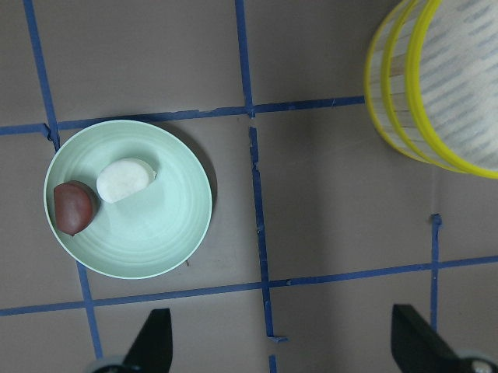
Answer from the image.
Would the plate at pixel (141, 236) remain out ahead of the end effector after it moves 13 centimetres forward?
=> yes
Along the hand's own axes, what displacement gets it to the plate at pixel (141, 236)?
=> left 15.8 centimetres; down 4.1 centimetres; forward 30.7 centimetres
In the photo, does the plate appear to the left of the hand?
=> yes
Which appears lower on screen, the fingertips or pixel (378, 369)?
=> pixel (378, 369)
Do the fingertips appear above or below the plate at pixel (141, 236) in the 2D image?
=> below
